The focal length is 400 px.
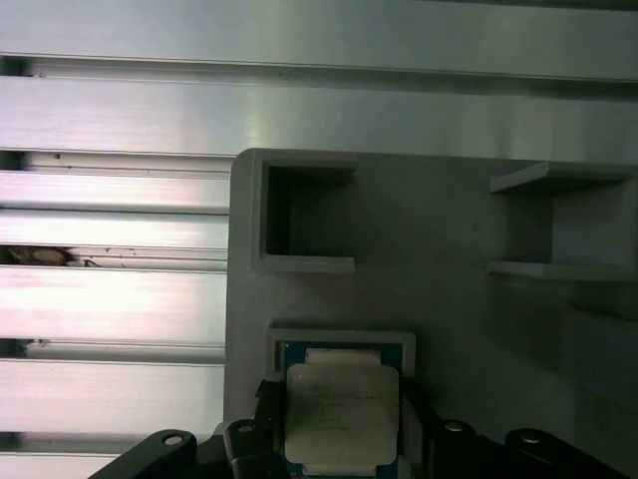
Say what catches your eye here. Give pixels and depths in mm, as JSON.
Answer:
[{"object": "cpu", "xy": [341, 414], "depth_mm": 148}, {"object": "grey fixture", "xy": [449, 259], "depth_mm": 163}]

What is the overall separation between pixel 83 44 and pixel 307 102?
9.8 cm

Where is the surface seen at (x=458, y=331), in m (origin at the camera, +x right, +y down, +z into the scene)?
(0.058, 0.036, 0.164)

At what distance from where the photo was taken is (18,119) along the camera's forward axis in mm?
164

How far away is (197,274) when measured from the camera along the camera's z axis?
166 mm

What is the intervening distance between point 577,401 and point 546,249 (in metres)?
0.066

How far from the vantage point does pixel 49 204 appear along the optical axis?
166 mm

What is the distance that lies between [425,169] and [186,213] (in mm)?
102

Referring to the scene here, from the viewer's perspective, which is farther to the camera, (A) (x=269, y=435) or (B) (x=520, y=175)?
(B) (x=520, y=175)

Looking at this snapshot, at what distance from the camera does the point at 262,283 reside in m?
0.162

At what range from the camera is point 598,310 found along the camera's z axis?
165mm

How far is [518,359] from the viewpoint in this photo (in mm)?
165

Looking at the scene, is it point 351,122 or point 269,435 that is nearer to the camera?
point 269,435

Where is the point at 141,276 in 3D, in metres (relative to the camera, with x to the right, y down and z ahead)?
(-0.075, 0.014, 0.166)

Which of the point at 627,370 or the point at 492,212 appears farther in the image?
the point at 492,212

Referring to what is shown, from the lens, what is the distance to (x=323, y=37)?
0.167 meters

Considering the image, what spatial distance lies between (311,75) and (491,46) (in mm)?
79

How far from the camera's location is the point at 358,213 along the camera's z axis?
16.2 cm
